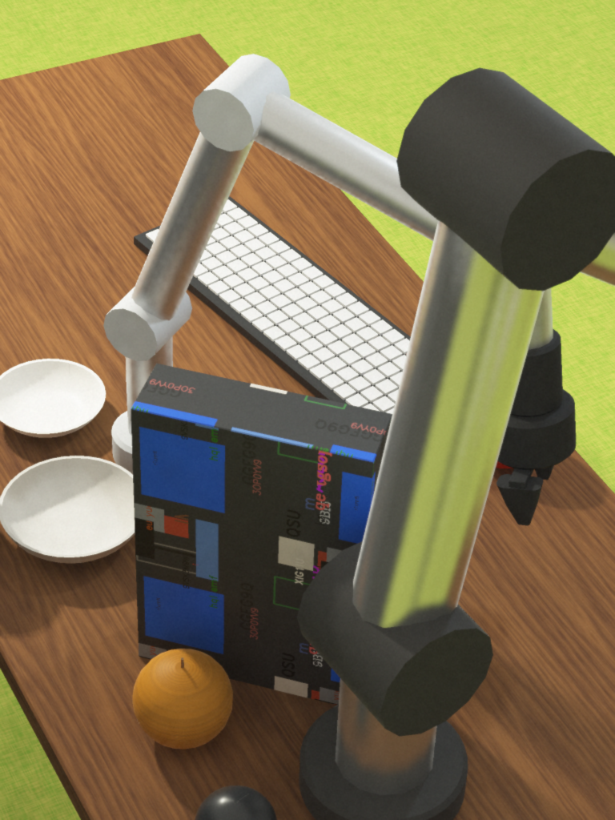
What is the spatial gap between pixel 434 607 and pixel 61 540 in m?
0.494

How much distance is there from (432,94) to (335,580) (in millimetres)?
404

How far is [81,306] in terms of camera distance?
216.7 centimetres

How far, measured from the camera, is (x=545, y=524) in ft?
6.357

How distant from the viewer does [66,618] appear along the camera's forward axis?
1.828m

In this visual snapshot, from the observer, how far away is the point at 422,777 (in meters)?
1.650

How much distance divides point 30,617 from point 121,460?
0.668ft

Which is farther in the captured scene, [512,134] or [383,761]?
[383,761]

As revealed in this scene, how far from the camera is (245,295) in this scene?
2164mm

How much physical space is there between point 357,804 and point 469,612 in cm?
27.0

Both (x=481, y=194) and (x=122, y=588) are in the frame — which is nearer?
(x=481, y=194)

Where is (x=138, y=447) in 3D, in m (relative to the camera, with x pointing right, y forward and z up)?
(-0.133, 1.635, -0.029)

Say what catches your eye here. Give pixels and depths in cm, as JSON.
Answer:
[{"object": "box", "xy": [244, 519], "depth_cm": 165.2}]

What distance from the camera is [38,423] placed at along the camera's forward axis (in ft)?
6.623

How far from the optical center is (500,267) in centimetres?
131.3

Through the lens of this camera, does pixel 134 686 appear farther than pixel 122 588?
No

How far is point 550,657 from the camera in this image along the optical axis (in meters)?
1.810

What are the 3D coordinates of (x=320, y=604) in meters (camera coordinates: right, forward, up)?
(0.010, 1.570, -0.147)
